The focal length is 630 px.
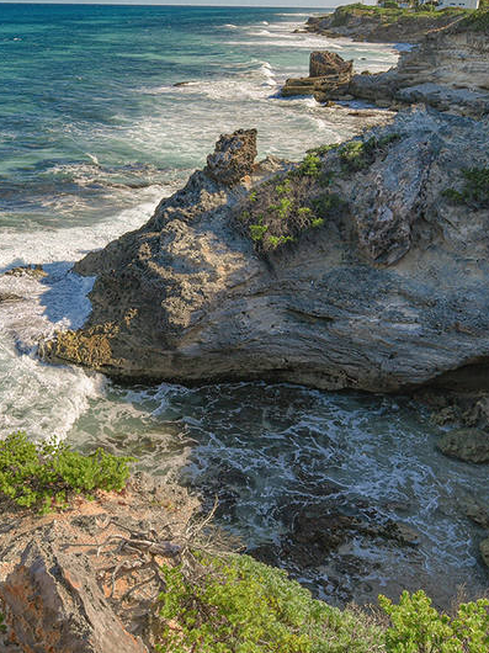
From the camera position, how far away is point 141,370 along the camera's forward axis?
16.8 meters

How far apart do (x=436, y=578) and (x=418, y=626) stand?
568 cm

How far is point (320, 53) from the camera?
58878 mm

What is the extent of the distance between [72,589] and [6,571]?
292 cm

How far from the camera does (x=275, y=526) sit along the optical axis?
12.6m

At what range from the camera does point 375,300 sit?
15.7 metres

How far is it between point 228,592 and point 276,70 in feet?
240

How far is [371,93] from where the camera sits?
2120 inches

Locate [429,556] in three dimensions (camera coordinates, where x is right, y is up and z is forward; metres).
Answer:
(3.48, -4.32, 11.89)

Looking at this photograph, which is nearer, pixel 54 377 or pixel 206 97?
pixel 54 377

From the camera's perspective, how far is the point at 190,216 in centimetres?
1837

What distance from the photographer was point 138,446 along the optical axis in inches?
572

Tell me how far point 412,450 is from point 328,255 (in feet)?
17.9

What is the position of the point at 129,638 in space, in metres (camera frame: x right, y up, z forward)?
(-1.45, -3.95, 8.13)

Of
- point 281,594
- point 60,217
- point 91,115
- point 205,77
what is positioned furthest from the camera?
point 205,77

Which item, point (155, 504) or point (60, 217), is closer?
point (155, 504)

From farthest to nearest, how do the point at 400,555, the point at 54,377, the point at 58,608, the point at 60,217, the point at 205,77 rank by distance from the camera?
the point at 205,77 → the point at 60,217 → the point at 54,377 → the point at 400,555 → the point at 58,608

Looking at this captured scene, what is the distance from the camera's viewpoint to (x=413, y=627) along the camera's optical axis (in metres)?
6.25

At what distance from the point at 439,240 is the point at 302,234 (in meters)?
3.53

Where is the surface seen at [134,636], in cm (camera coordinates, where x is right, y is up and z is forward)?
(-146, -413, 855)

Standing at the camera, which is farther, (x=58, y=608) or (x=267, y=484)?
(x=267, y=484)

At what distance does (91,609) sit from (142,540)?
1.91 meters

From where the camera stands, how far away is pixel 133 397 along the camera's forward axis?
1629cm
